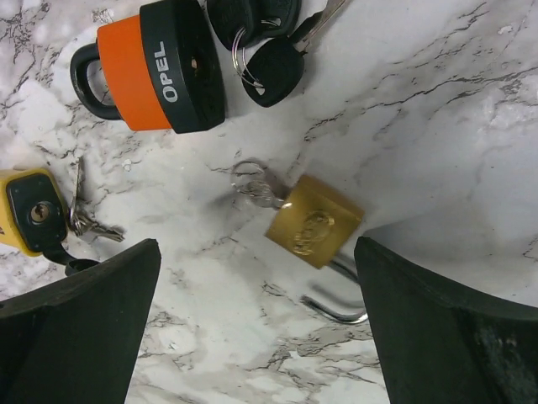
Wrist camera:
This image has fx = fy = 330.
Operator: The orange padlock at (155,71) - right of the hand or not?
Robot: no
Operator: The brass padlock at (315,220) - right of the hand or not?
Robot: yes
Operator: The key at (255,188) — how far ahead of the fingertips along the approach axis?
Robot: approximately 0.025 m
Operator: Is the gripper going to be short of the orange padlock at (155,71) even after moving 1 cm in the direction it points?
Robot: yes
